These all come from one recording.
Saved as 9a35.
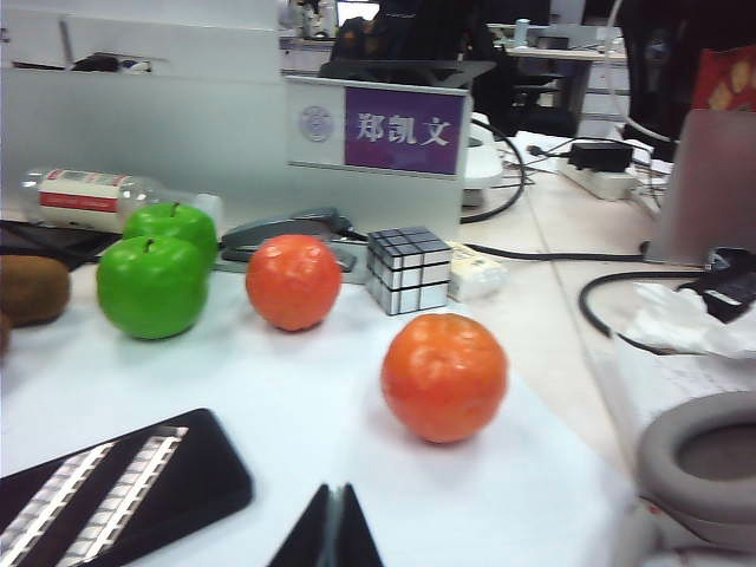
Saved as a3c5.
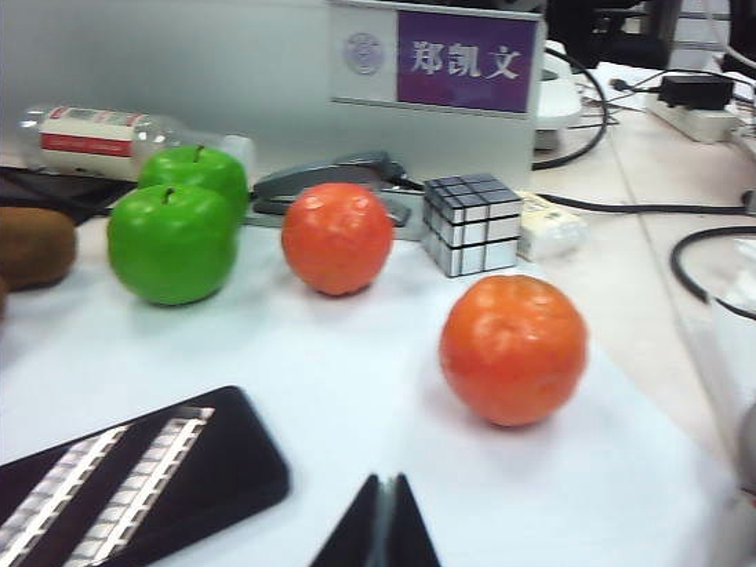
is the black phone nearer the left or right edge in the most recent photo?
Left
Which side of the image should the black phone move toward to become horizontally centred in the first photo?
Right
